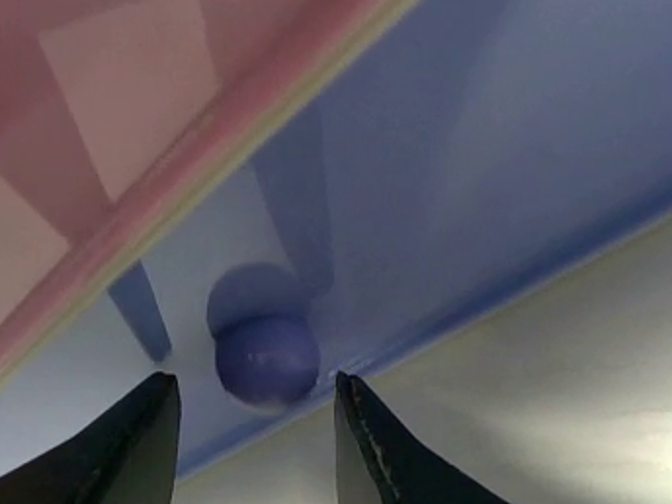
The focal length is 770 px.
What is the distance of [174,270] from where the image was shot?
118mm

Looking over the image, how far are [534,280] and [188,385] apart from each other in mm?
73

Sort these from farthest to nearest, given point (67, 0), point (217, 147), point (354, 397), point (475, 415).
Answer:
point (475, 415) → point (354, 397) → point (217, 147) → point (67, 0)

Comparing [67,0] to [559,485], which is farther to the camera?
[559,485]

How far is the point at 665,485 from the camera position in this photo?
0.125 metres

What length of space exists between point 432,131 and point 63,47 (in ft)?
0.160

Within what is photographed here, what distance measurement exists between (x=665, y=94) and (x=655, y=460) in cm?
5.9

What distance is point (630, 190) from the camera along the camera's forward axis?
128 millimetres

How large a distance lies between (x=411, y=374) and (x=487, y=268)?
0.113 ft

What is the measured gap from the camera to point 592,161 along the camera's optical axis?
11.8 cm

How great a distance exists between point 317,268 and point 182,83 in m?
0.050

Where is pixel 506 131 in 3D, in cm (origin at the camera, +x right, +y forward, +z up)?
(2.3, 10.8, 1.6)

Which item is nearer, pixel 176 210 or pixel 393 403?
pixel 176 210

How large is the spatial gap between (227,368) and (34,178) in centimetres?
5.9

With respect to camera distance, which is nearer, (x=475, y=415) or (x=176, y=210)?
(x=176, y=210)

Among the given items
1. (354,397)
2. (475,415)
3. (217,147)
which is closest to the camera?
(217,147)

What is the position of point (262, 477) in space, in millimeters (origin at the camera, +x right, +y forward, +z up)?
(-19, 192, -58)

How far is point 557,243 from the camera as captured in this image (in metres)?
0.139

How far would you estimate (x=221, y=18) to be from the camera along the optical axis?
8.0 cm

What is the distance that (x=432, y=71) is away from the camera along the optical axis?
9.5 cm

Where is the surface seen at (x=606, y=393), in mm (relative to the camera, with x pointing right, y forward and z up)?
(47, 135, -25)

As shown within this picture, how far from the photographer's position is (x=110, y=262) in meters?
0.108

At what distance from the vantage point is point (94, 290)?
4.40 inches
